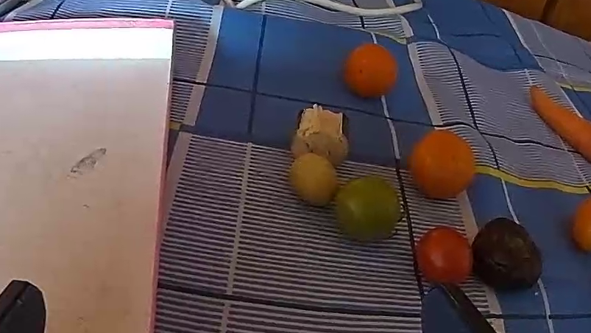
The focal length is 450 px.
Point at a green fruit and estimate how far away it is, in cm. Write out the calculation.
Position in the image: (365, 204)
Edge pixels: (364, 178), (371, 241)
Apparent span = √((371 − 364)² + (241 − 178)²) = 63 px
Physical span ≈ 3.1 cm
Distance from the camera = focal length × physical span ÷ apparent span = 450 × 3.1 ÷ 63 = 22.1 cm
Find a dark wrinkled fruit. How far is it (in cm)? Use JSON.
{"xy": [508, 261], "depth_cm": 19.4}
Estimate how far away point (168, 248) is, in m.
0.206
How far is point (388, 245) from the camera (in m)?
0.220
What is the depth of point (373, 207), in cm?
20.9
